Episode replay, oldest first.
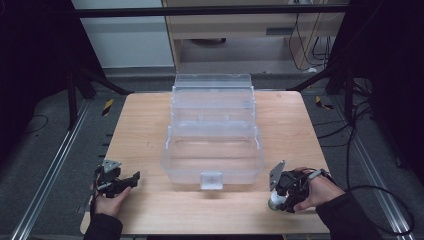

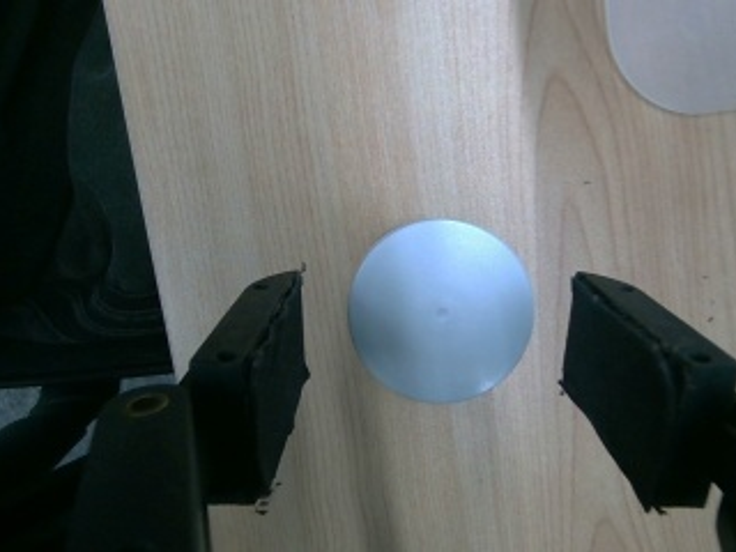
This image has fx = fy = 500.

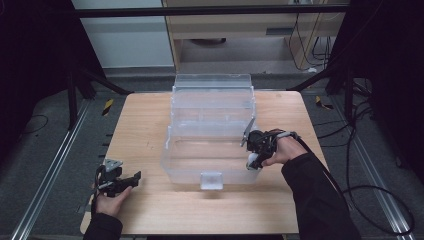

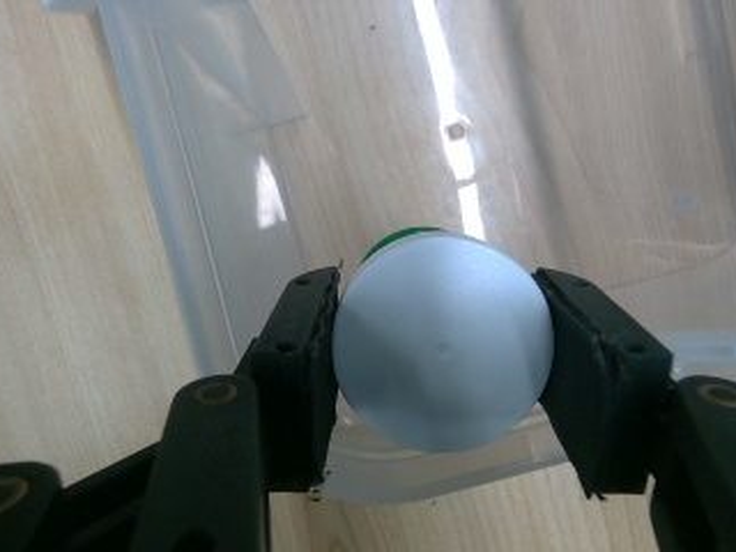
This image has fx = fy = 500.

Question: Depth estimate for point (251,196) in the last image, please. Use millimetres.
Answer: roughly 187 mm

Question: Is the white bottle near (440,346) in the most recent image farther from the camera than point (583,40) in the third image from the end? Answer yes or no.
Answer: no

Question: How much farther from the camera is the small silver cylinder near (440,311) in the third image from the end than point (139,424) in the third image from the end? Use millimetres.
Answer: roughly 77 mm

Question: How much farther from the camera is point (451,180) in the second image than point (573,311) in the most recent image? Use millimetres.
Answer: 71 mm

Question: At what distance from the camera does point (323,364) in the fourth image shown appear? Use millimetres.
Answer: roughly 83 mm

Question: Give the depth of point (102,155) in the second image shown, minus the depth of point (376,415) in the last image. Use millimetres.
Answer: 153 mm

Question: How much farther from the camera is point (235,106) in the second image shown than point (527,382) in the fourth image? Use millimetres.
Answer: 68 mm

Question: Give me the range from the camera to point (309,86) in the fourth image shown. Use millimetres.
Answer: roughly 182 mm

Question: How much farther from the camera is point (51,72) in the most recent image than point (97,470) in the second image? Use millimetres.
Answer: 126 mm

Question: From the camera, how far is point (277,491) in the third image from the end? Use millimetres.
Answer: roughly 167 mm

